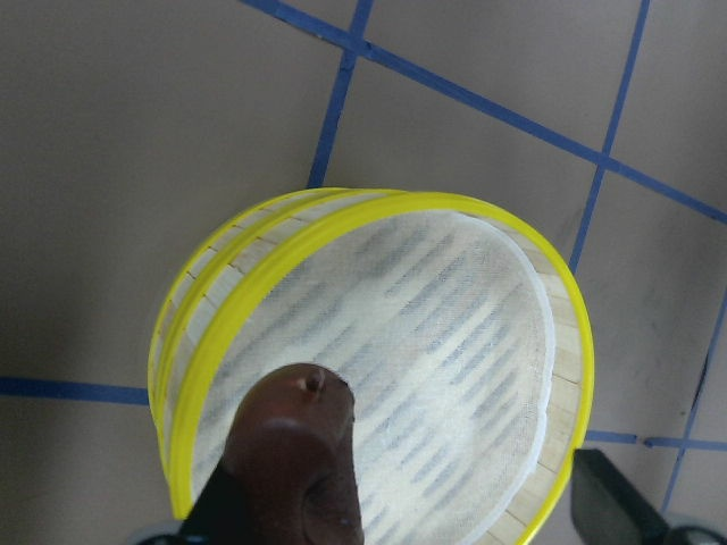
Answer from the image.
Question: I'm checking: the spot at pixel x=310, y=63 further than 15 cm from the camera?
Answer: yep

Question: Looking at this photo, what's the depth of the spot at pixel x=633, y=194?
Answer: 46.4 cm

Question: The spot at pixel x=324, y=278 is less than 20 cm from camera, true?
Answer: nope

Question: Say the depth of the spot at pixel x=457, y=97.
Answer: 36.8 cm

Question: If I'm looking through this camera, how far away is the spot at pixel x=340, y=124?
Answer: 33.3 cm

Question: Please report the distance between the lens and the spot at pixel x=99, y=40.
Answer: 26.9 cm

